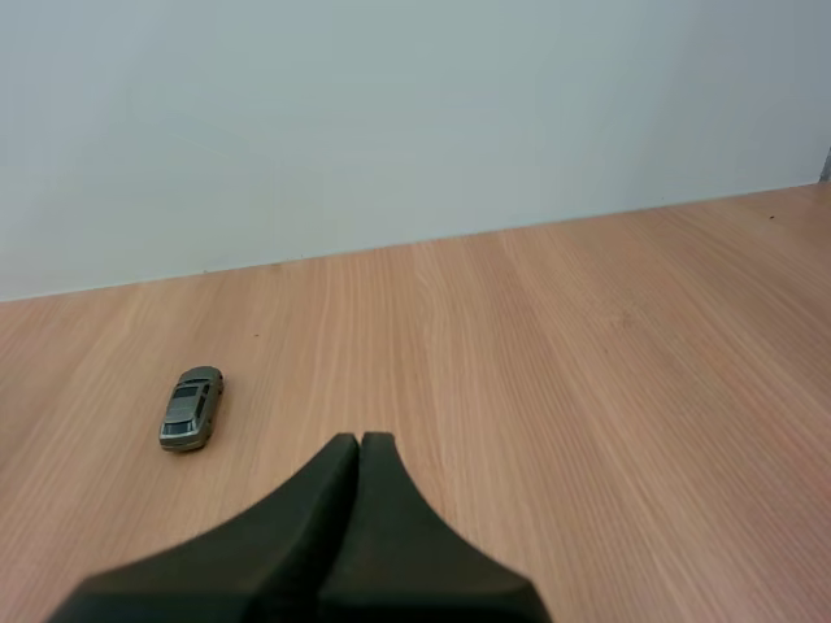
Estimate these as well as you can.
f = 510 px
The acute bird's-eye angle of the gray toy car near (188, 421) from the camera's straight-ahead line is 0°.
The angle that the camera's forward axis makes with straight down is 56°.
